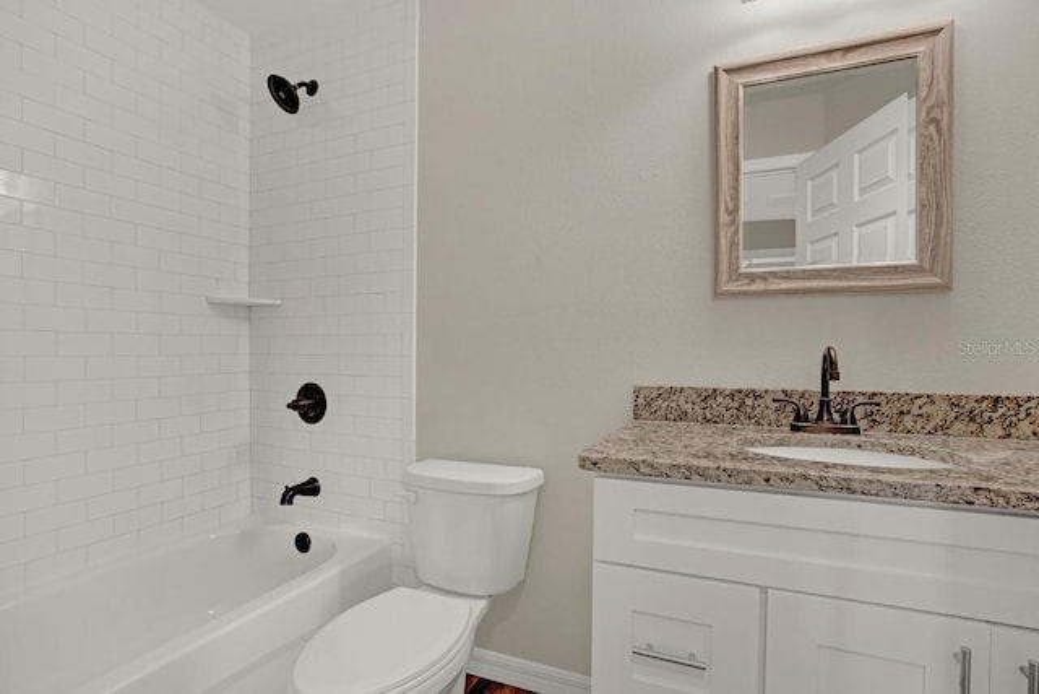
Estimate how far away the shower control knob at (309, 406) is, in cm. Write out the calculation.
Edges: (322, 388), (298, 417)
Actual size ≈ 14.9 cm
Apparent size = √((322 - 298)² + (417 - 388)²) = 38 px
Focal length ≈ 570 px
Depth = focal length · actual size / apparent size = 570 · 14.9 / 38 = 223.5 cm
